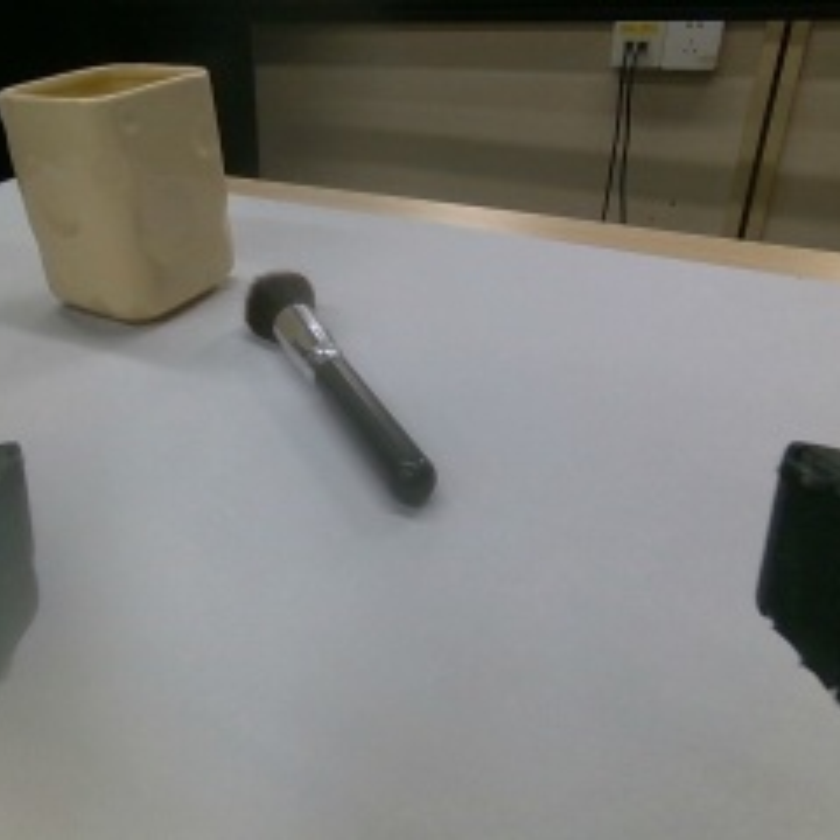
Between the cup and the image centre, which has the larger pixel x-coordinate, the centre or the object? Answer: The centre.
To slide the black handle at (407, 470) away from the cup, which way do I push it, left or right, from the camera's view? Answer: Right.
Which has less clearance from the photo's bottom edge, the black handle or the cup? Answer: The black handle.
